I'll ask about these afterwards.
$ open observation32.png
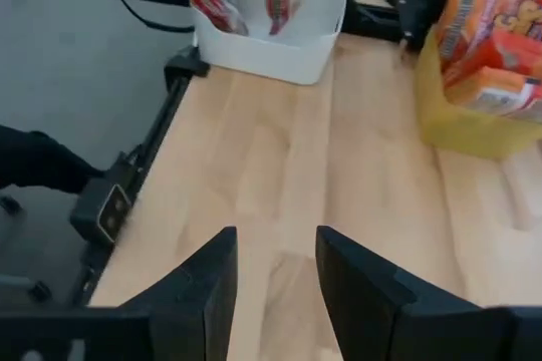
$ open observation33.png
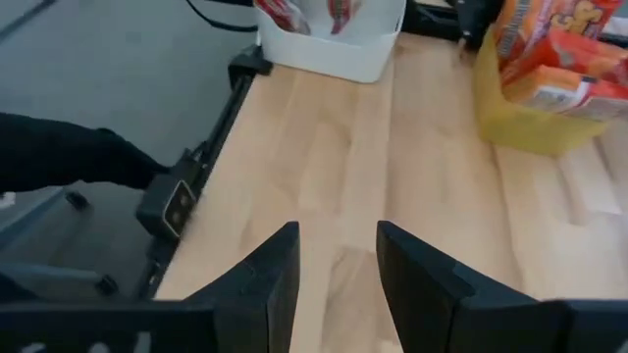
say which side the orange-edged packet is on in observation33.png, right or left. right
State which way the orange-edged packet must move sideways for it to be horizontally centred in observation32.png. left
